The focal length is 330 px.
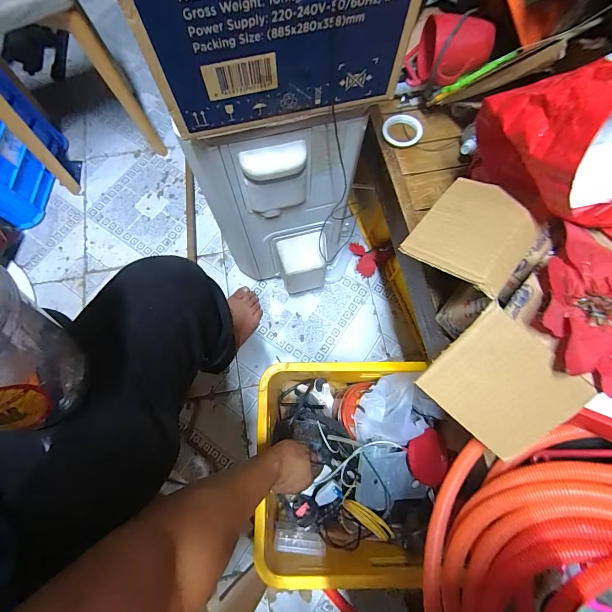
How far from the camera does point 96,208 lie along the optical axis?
1.01 meters

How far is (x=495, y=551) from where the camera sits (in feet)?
1.26

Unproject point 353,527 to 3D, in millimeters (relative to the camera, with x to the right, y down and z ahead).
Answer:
(101, 471, 698)

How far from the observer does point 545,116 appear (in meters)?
0.33

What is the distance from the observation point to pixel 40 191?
973mm

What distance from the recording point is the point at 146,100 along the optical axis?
1.14 meters

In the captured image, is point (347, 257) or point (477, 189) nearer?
point (477, 189)

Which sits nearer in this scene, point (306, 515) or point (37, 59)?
point (306, 515)

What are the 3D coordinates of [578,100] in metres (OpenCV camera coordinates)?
(0.249, -0.188, 0.301)

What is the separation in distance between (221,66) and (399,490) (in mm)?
758

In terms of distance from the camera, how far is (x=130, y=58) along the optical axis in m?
1.17

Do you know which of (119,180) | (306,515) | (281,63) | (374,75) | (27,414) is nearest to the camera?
(27,414)

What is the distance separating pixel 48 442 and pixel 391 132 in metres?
0.68

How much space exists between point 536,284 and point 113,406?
1.615ft

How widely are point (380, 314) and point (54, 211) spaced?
1.03 m

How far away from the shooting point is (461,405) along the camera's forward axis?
389 millimetres

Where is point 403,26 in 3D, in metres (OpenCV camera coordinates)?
(0.103, -0.294, 0.346)

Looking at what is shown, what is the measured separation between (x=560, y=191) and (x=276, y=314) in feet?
2.29

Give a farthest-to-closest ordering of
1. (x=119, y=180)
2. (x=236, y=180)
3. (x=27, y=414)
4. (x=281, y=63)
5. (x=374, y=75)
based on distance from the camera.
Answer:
(x=119, y=180) > (x=236, y=180) > (x=374, y=75) > (x=281, y=63) > (x=27, y=414)

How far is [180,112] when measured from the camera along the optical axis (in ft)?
1.23

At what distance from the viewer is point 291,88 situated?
37.8 cm

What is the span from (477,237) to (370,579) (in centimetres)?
55.6

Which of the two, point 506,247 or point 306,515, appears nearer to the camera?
point 506,247
